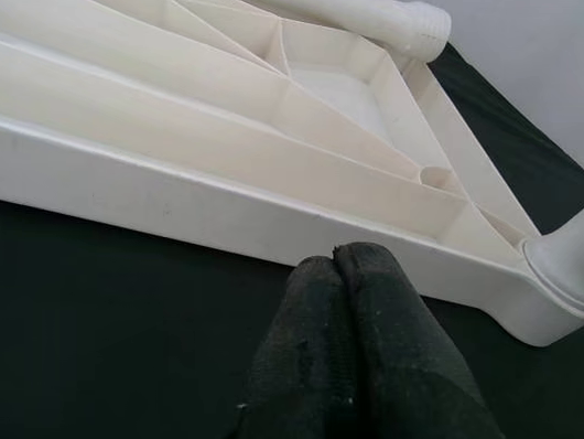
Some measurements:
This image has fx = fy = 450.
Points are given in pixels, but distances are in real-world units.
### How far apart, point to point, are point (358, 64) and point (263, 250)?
0.274 metres

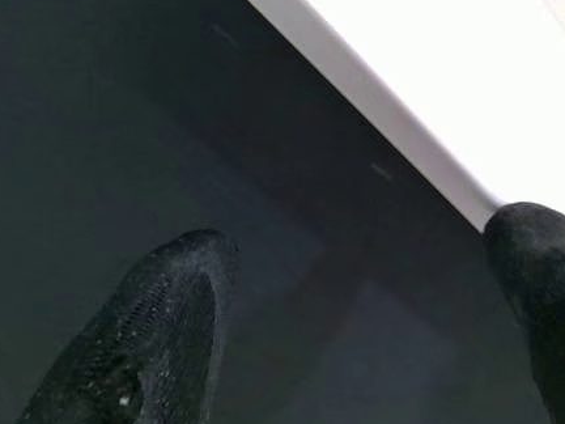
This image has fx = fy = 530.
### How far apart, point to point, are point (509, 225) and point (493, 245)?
0.006 metres

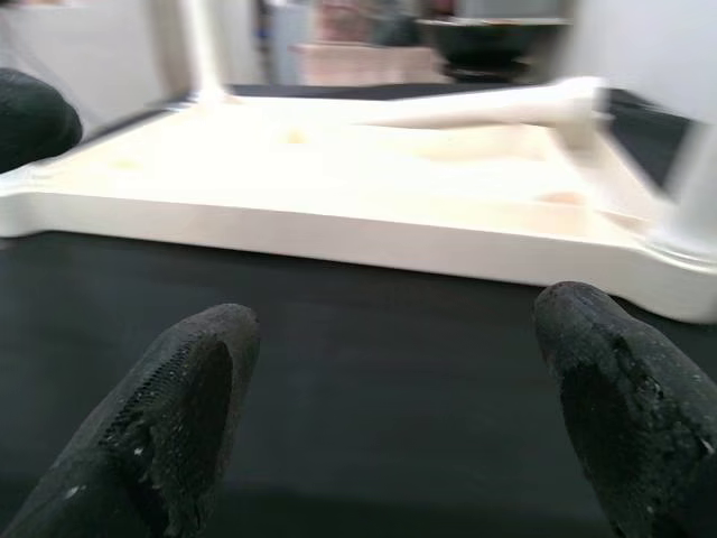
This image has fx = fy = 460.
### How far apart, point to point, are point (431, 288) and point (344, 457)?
0.128 metres

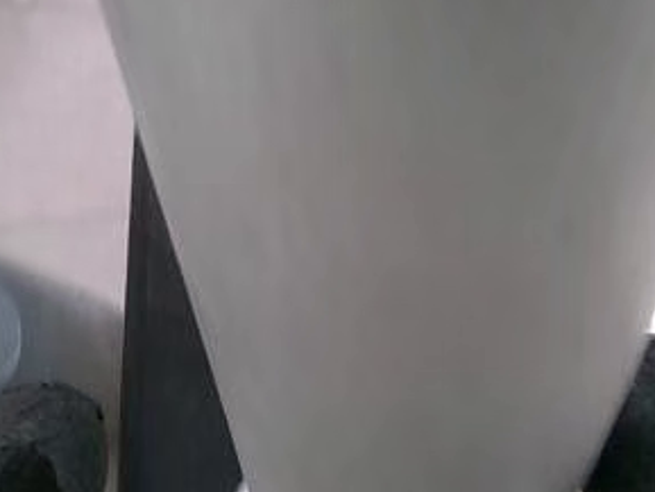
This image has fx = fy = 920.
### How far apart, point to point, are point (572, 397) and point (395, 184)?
0.027 metres

